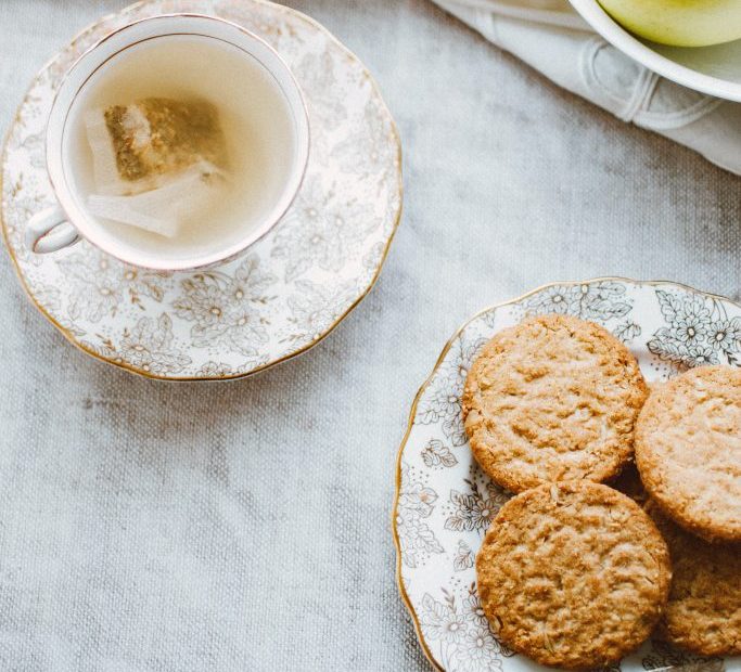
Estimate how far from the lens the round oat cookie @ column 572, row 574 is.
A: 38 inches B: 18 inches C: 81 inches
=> B
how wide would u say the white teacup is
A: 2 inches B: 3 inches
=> B
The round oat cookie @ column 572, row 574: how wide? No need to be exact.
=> 3 inches
